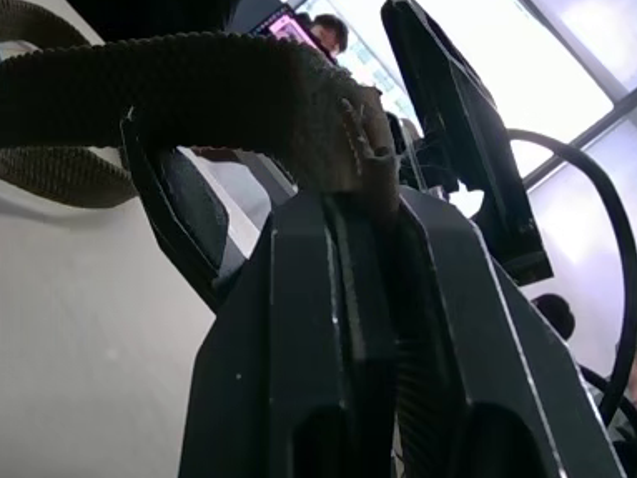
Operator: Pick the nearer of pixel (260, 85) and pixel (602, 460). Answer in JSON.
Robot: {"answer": "pixel (602, 460)"}
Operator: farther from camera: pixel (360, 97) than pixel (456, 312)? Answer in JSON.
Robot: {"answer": true}
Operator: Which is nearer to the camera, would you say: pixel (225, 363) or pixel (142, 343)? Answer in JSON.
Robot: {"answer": "pixel (225, 363)"}
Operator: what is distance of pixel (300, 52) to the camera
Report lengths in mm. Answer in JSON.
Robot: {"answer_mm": 107}
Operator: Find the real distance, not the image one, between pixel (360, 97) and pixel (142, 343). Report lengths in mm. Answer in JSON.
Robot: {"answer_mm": 230}
